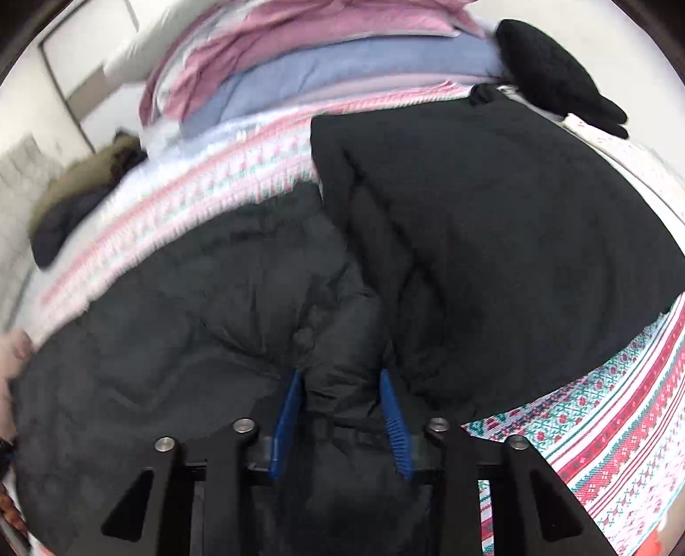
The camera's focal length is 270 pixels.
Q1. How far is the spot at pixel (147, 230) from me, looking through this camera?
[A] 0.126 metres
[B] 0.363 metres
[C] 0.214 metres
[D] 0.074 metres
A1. [B] 0.363 metres

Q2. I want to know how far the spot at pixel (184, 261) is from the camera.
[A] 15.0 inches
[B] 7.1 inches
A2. [B] 7.1 inches

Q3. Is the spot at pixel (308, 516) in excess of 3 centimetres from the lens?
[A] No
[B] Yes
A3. [B] Yes

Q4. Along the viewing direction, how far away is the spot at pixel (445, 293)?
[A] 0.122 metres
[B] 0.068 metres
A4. [A] 0.122 metres

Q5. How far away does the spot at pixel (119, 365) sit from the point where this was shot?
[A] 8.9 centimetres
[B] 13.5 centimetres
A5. [B] 13.5 centimetres

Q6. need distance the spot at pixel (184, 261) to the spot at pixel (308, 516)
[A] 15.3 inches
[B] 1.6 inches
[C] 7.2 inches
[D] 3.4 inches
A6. [C] 7.2 inches

